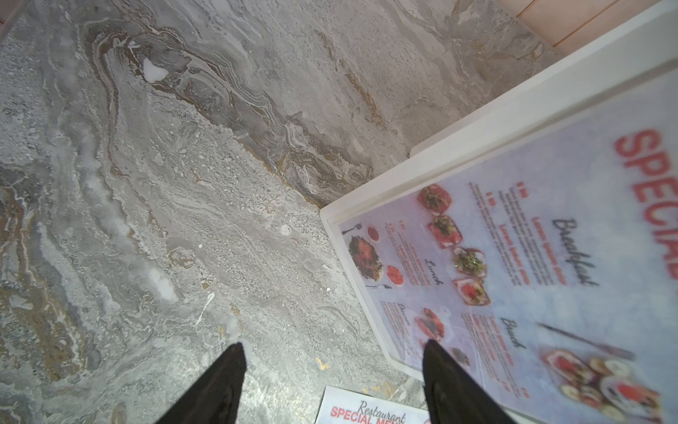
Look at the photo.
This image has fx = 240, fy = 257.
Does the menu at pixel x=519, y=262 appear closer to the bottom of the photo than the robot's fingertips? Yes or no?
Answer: No.
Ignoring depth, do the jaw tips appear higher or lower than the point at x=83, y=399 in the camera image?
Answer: In the camera image, the jaw tips appear higher than the point at x=83, y=399.
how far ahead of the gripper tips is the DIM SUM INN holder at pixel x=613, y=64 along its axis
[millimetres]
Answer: Roughly 20 millimetres.
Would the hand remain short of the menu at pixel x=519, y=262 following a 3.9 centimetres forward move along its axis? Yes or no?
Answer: No.
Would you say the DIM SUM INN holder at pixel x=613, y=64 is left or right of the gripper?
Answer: The DIM SUM INN holder at pixel x=613, y=64? right.
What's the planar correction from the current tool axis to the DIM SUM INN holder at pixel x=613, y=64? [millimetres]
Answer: Shift 84 millimetres to the right and 94 millimetres up.
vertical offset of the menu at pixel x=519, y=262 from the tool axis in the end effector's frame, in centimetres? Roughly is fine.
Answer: In the gripper frame, the vertical correction needed to align with the menu at pixel x=519, y=262 is 2 centimetres up.
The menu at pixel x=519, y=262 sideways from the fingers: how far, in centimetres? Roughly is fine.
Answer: 8 centimetres to the right, more or less.
